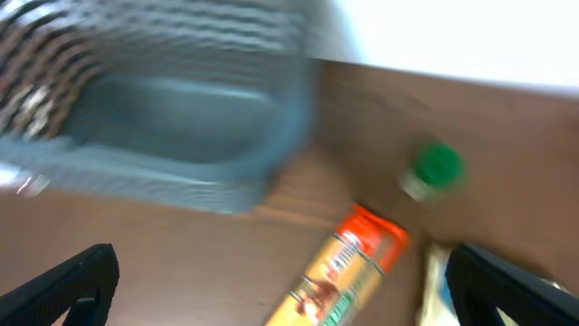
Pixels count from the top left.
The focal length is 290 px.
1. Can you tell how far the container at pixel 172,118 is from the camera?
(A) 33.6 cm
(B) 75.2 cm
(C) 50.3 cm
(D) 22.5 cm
(C) 50.3 cm
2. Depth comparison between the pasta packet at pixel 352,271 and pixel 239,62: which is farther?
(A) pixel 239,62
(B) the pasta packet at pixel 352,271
(A) pixel 239,62
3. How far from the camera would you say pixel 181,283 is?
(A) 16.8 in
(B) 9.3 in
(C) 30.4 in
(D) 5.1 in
(A) 16.8 in
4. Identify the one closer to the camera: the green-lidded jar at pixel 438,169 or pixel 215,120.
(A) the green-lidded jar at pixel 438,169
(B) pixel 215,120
(A) the green-lidded jar at pixel 438,169
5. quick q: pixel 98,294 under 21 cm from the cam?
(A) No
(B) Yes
(B) Yes
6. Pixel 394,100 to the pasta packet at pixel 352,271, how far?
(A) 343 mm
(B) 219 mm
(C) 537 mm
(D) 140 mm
(A) 343 mm
